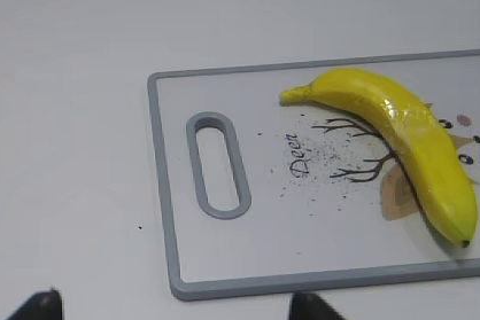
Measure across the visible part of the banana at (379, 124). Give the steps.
True size ≈ 16.0 cm
Edge pixels: (319, 76), (477, 204)
Size in the image = √((477 − 319)² + (204 − 76)²) = 203 px
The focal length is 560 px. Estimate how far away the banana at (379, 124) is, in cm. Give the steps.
Depth = focal length × true size ÷ size in the image = 560 × 16.0 ÷ 203 = 44.1 cm
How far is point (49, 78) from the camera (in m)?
0.52
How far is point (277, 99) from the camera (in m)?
0.49
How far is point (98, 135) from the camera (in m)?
0.47
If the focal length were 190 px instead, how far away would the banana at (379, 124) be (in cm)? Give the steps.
Depth = focal length × true size ÷ size in the image = 190 × 16.0 ÷ 203 = 15.0 cm
